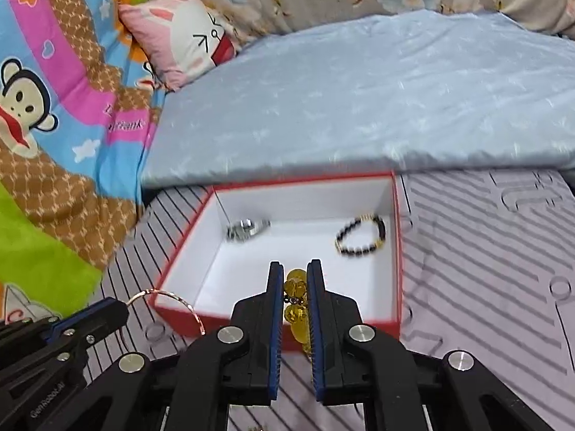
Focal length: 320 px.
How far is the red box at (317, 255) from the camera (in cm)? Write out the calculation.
Real size ≈ 24.9 cm
Opposite edges: (171, 255), (401, 255)
Apparent size = 401 - 171 = 230 px
Distance from the camera = focal length · real size / apparent size = 320 · 24.9 / 230 = 34.6 cm
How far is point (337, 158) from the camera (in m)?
0.445
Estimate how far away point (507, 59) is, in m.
0.628
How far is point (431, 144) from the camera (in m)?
0.418
